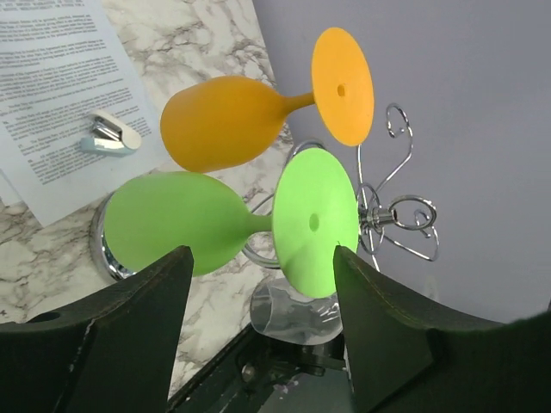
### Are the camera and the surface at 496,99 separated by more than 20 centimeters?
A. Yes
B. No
A

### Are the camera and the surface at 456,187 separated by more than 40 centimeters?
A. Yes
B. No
A

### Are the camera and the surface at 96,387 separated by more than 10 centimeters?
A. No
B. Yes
A

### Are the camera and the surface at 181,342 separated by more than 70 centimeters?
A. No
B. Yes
A

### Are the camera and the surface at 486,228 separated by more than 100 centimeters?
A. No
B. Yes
A

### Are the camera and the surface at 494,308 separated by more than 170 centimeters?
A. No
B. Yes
A

